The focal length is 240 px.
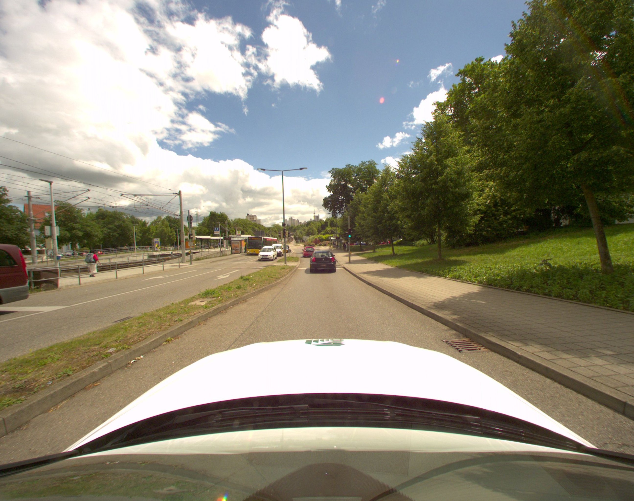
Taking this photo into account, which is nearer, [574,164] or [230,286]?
[574,164]

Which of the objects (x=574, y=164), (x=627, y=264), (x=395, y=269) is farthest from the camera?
(x=395, y=269)

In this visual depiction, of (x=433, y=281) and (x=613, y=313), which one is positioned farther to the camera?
(x=433, y=281)

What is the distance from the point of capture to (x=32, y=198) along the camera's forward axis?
71.9 ft

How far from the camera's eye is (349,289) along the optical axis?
9274mm

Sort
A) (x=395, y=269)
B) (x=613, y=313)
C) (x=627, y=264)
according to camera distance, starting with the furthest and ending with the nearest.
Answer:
1. (x=395, y=269)
2. (x=627, y=264)
3. (x=613, y=313)

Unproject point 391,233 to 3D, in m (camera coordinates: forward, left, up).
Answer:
(22.53, -6.66, 1.48)

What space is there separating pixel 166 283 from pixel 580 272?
51.3 ft

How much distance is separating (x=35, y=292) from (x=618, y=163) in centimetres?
1621

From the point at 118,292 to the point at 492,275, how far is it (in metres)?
14.1

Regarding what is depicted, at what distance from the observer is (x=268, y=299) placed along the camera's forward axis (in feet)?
24.4

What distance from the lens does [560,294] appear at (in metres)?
5.99

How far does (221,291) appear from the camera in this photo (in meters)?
7.81

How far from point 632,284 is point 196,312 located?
10.0 metres

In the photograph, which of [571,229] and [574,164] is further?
[571,229]

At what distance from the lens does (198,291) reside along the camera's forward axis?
9.04 meters

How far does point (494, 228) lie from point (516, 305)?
15.2 meters

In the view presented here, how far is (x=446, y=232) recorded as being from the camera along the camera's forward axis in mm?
21546

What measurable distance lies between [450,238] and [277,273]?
1603 cm

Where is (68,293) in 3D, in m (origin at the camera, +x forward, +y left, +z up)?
(9.15, 9.74, -1.70)

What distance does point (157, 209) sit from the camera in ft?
73.4

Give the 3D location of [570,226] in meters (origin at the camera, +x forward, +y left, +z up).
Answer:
(16.24, -17.03, 1.56)

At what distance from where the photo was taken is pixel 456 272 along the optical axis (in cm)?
1004
